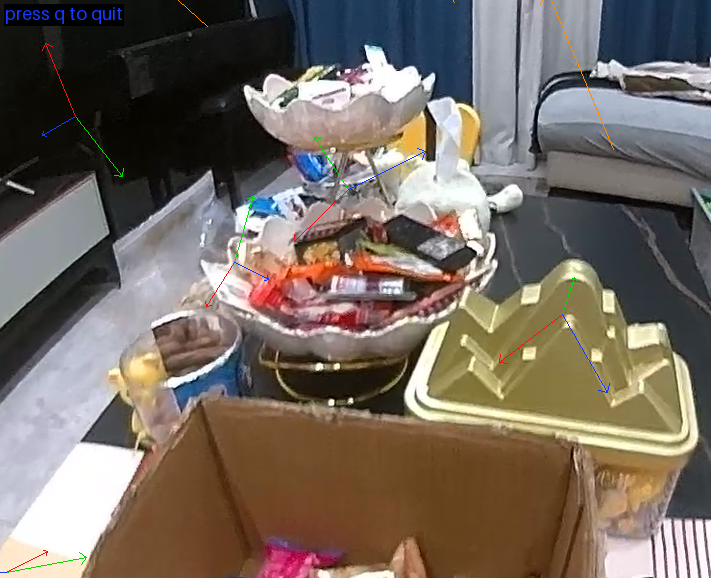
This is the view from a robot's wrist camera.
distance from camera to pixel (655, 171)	5.5 feet
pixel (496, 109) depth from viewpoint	8.2 feet
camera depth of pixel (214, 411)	1.2 feet
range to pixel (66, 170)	5.8 feet
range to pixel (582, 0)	7.3 feet
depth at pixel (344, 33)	8.2 feet
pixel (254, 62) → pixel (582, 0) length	4.5 feet
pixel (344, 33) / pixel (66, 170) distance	4.4 feet
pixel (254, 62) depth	7.5 feet
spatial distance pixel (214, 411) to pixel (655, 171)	5.7 feet
